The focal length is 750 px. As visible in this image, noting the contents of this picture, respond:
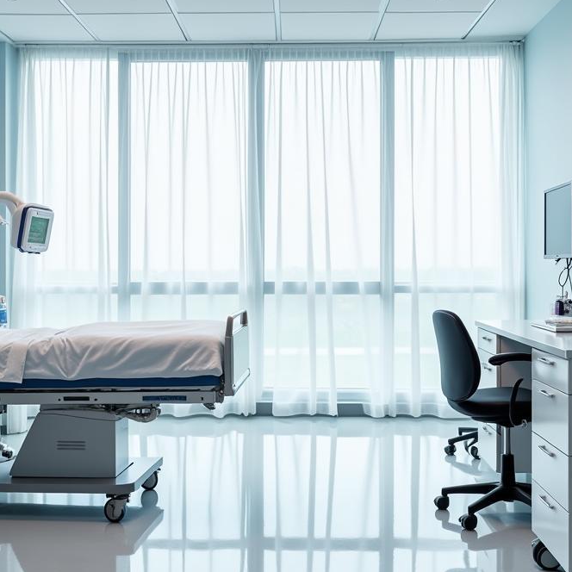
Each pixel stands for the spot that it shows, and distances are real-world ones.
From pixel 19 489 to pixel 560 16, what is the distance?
4.22 meters

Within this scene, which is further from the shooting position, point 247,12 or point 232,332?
point 247,12

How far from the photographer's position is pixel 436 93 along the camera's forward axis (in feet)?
18.9

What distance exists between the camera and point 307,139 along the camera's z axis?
5.76m

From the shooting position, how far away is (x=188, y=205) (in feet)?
18.7

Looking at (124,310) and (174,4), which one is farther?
(124,310)

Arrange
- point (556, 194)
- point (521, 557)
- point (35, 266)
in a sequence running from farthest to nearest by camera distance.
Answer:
point (35, 266) > point (556, 194) > point (521, 557)

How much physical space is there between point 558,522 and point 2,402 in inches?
96.7

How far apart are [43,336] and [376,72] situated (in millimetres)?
3364

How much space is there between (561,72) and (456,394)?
94.7 inches

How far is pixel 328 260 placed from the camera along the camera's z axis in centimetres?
572

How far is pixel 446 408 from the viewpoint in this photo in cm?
581

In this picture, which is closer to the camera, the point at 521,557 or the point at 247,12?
the point at 521,557

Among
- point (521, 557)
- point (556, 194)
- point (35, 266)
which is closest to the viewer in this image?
point (521, 557)

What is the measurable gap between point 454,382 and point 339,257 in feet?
7.48

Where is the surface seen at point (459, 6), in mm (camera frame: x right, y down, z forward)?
(1104, -1787, 4945)

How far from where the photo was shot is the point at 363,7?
4.90 m

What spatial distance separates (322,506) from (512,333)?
1265 millimetres

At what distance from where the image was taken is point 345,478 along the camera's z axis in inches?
168

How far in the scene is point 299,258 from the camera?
578cm

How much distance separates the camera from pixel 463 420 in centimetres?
573

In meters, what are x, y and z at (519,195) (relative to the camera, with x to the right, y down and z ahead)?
(1.71, -0.66, 5.70)

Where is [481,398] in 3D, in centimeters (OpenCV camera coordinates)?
(95, 55, 374)
